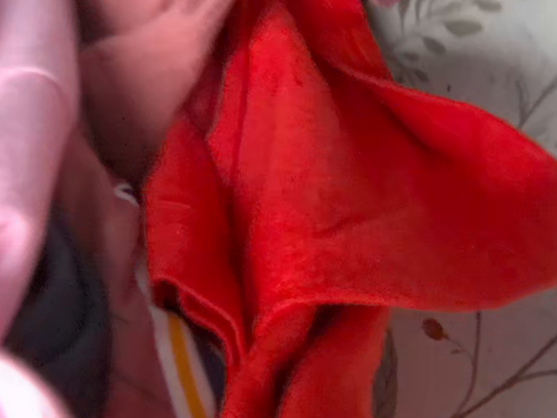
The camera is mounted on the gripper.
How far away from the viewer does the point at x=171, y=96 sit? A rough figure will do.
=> Somewhere near 6 inches.
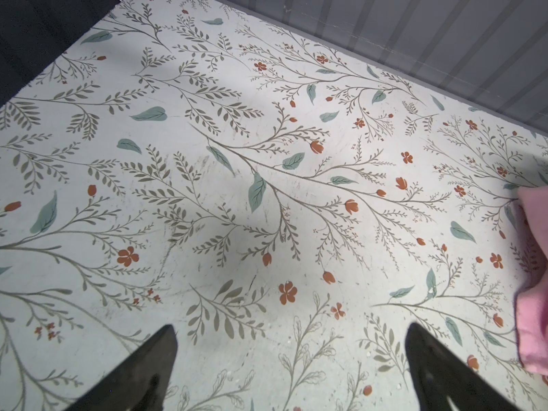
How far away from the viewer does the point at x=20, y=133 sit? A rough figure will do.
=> Somewhere near 8 inches.
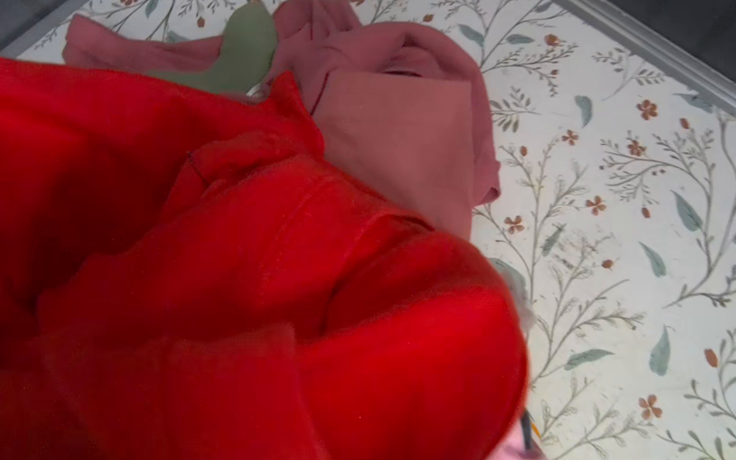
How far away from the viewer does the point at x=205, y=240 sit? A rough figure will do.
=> Somewhere near 5 inches.
